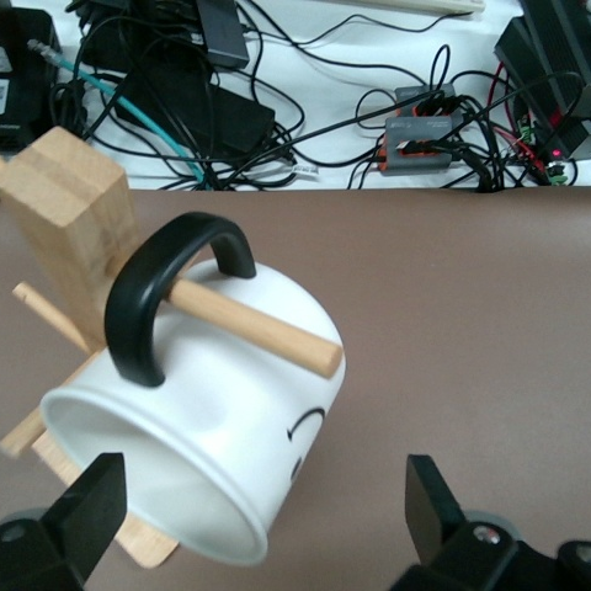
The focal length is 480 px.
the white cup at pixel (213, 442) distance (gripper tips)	3.3 cm
